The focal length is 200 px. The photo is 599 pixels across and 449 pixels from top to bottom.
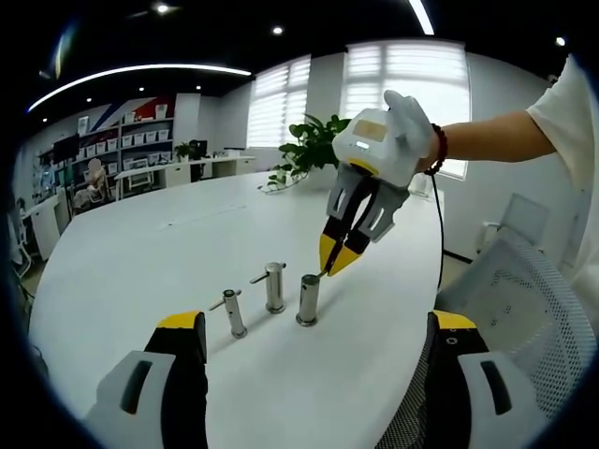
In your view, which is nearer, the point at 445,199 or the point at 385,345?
the point at 385,345

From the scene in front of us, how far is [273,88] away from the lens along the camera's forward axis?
3.150 metres

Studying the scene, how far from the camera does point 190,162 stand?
242.9 centimetres

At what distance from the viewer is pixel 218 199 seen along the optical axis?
670 millimetres

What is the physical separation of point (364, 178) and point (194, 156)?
3.579 m

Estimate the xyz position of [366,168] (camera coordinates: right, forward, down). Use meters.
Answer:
(0.042, 0.145, -0.046)

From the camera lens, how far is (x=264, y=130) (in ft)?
11.711

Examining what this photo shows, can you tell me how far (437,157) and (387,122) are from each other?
107mm

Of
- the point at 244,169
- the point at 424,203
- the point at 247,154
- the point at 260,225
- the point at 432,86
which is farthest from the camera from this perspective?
the point at 247,154

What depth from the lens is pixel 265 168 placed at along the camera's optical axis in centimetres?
371.5

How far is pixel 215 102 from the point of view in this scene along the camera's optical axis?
4322 millimetres

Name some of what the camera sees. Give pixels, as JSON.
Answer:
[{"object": "white short sleeve", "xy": [573, 89]}]

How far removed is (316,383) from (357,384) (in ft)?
0.129

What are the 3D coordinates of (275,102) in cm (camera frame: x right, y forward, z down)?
(-71.2, 320.8, -243.3)

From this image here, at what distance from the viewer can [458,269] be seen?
1.714 metres

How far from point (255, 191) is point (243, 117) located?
4.133 m

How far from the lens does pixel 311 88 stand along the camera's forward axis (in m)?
2.584

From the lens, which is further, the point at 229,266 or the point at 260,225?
the point at 260,225
